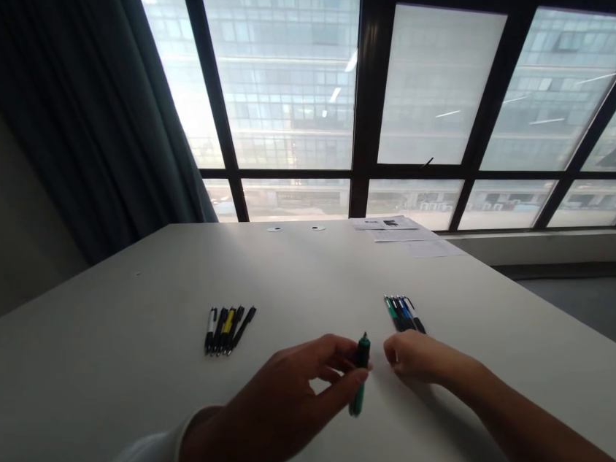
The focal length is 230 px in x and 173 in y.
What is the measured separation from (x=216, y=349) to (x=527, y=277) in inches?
93.81

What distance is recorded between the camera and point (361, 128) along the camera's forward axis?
1.339m

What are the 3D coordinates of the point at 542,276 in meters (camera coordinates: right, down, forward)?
(1.952, 0.503, 1.637)

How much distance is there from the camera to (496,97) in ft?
4.142

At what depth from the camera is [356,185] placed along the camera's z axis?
58.06 inches

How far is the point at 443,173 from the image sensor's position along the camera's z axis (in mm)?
1521

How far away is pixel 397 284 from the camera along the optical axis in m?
0.583

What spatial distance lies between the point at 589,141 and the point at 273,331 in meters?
2.501

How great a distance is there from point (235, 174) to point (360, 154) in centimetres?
78.8

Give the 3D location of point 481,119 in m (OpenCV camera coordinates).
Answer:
(1.077, -0.923, 1.320)

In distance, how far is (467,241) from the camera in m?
1.688

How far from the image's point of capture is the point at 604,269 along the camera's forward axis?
1.450 meters

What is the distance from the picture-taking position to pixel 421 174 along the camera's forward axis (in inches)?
59.66

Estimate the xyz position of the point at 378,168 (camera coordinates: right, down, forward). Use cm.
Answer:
(48.3, -56.0, 150.4)

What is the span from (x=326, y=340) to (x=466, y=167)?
1784 mm

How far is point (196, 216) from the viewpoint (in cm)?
144.4

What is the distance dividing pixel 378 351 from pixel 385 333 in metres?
0.047
